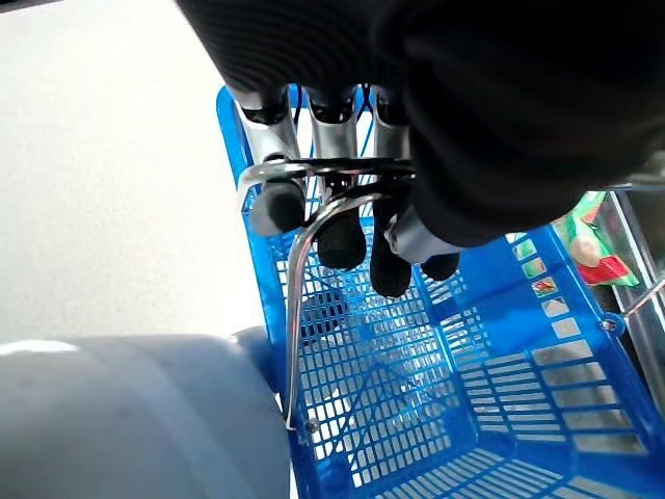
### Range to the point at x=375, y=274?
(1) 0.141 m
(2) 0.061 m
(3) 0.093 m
(1)

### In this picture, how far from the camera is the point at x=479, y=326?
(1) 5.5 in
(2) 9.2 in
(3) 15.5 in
(3)

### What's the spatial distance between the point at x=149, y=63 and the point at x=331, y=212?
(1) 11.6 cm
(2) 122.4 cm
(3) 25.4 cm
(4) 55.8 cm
(4)

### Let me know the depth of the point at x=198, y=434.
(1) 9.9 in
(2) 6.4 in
(2)

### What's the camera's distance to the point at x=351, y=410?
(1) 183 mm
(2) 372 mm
(2)

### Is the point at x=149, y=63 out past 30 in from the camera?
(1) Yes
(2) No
(2)

